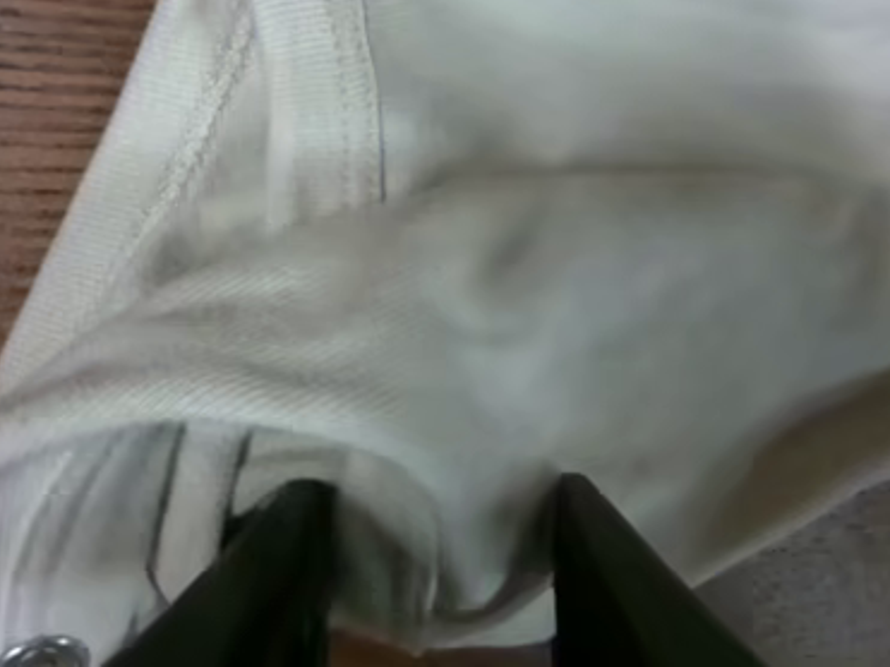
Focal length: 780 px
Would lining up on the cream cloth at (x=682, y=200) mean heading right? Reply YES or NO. YES.
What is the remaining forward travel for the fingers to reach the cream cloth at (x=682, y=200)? 43mm in the pointing direction.
